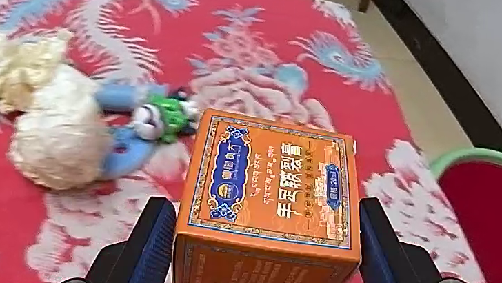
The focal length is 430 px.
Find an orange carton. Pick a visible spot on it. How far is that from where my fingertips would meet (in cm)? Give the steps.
Where the fingertips would meet: pixel (267, 208), depth: about 13.1 cm
Orange carton: pixel (267, 234), depth: about 10.0 cm
Forward = object depth - fingertip depth = 10.0 - 13.1 = -3.1 cm
Right of the fingertips: about 0.0 cm
Down from the fingertips: about -0.1 cm
Total distance = sqrt(forward^2 + right^2 + down^2) = sqrt((-3.1)^2 + 0.0^2 + (-0.1)^2) = 3.1 cm
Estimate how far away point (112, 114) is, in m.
0.26
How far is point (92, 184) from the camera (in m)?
0.22
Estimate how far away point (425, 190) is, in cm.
29.8
